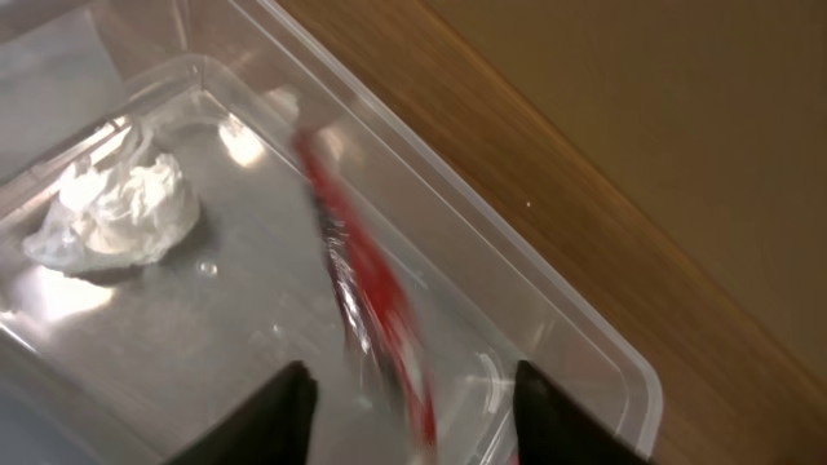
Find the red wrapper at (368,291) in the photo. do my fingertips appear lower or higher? The fingertips are lower in the photo.
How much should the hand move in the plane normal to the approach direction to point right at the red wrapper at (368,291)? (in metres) Go 0.029 m to the left and 0.080 m down.
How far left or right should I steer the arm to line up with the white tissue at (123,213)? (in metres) That's 0.132 m to the left.
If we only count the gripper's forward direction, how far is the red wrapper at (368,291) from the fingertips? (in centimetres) About 15.5 cm, forward only.
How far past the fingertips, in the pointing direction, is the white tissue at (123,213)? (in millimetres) 103 mm.
